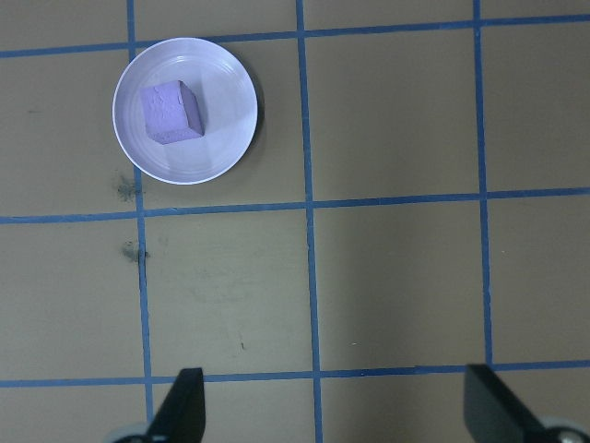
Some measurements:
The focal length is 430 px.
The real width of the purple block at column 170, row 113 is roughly 2.9 inches.
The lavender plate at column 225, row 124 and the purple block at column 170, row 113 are 3.3 inches apart.
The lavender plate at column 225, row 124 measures 7.8 inches across.
